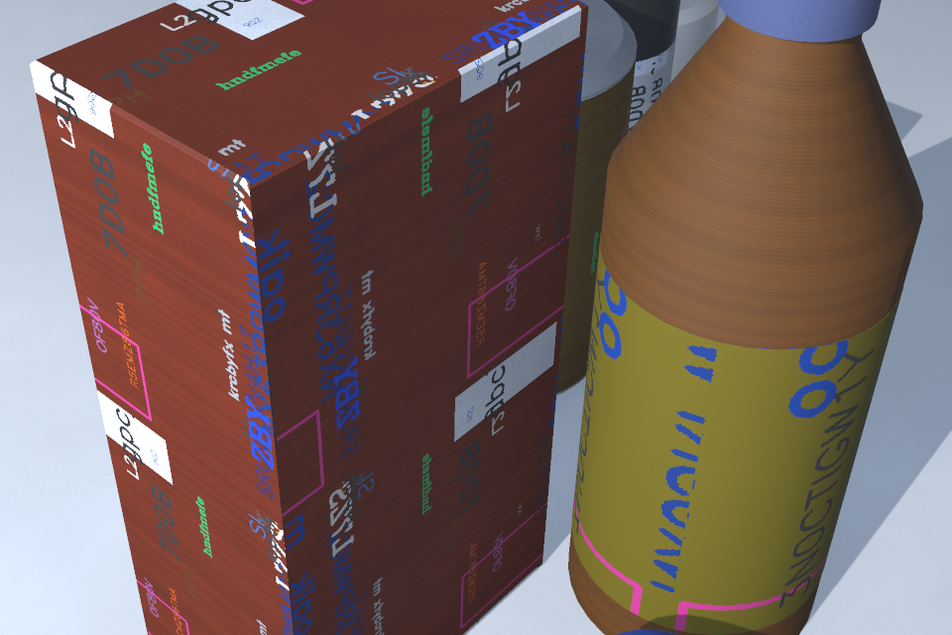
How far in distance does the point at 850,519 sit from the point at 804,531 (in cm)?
7.3

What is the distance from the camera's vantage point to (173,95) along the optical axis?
0.227 meters

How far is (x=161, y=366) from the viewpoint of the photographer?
258mm

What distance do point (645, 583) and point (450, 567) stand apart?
1.83 inches

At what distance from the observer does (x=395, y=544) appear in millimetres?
293

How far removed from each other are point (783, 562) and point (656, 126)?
0.110 meters

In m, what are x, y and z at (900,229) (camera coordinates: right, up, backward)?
(0.083, 0.017, -0.266)

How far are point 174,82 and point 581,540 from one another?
0.164 meters

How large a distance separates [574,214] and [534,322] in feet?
0.248

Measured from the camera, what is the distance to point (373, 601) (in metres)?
0.296

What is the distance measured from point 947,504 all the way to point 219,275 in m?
0.242

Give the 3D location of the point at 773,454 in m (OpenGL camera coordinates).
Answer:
(0.063, -0.029, -0.288)

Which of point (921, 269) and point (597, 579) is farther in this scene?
point (921, 269)

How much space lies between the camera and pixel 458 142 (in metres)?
0.245

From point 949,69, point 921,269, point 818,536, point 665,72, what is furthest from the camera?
point 949,69

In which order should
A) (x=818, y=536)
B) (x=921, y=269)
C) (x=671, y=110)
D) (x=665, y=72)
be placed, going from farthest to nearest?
(x=921, y=269)
(x=665, y=72)
(x=818, y=536)
(x=671, y=110)

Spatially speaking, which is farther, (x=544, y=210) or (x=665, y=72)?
(x=665, y=72)

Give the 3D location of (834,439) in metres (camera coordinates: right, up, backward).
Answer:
(0.077, -0.026, -0.293)

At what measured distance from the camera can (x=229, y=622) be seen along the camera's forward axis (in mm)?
296

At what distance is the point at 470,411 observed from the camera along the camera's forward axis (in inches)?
11.52

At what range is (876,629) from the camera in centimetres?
34.7

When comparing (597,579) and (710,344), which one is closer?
(710,344)

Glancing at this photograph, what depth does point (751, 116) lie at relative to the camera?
10.01 inches
